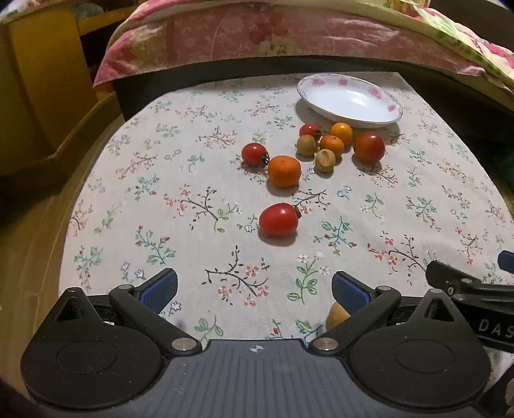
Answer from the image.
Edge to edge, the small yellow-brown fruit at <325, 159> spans 0.024m.
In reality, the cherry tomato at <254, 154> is 0.030m wide.
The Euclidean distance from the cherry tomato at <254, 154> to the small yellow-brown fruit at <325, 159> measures 0.082m.
